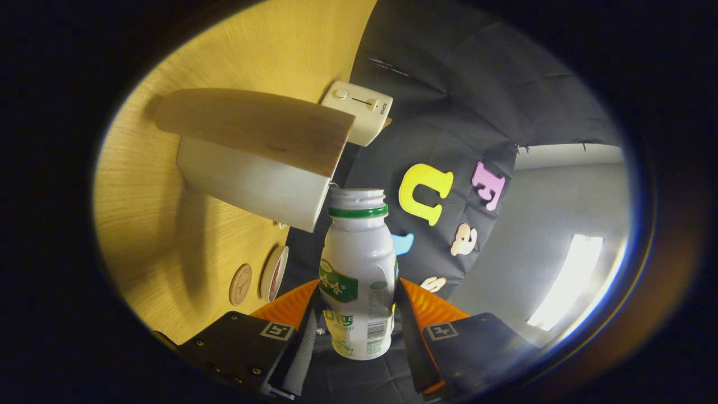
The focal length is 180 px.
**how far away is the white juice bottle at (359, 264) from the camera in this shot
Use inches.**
4.0 inches, roughly.

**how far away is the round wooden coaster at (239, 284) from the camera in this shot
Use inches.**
9.3 inches, roughly.

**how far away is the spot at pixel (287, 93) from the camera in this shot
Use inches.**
8.2 inches, roughly.

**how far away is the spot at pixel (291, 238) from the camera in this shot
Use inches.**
34.7 inches, roughly.

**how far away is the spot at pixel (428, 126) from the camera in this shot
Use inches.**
40.3 inches, roughly.

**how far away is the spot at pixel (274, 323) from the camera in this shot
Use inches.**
2.6 inches, roughly.

